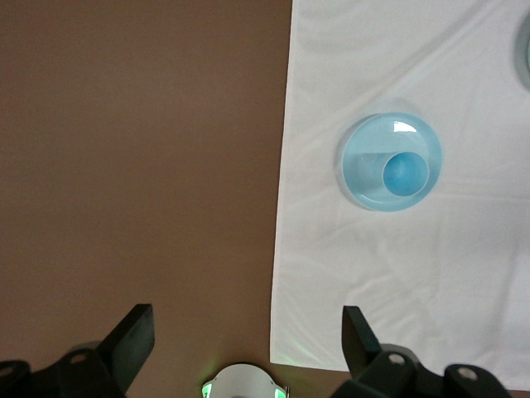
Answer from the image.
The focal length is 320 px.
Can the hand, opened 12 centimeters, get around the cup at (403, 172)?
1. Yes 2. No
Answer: 1
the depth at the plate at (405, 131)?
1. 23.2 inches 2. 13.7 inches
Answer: 1
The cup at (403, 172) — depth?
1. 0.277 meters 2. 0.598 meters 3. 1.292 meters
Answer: 2
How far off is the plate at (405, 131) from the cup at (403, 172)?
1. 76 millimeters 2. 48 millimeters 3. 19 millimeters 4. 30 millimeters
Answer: 1
